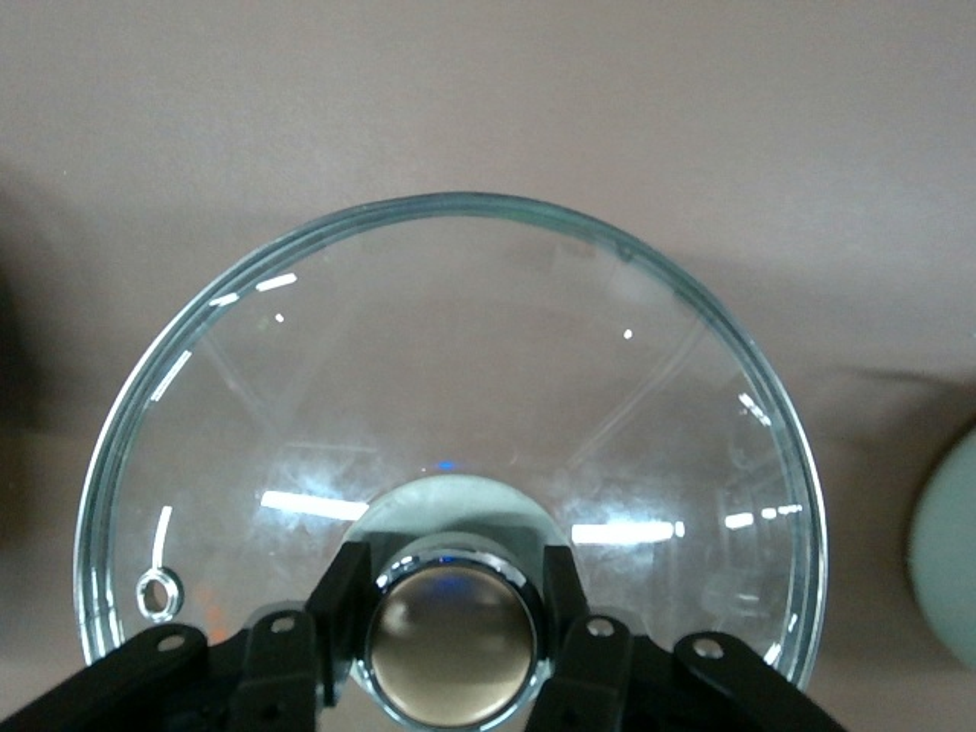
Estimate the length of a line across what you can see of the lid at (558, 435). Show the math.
Physical size ~ 23.2 cm
Edges: (108, 421), (806, 443)
Size in pixels = sqrt((806 - 108)**2 + (443 - 421)**2) = 698 px
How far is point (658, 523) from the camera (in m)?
0.233
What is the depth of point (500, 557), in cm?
13.6
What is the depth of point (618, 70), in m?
0.377
